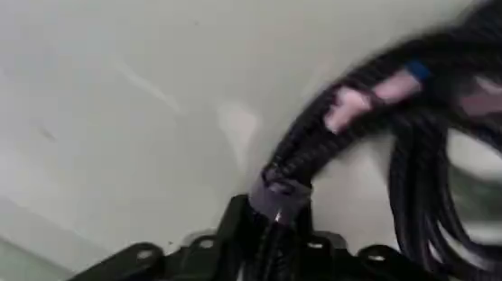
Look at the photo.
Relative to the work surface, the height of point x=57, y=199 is 0mm.
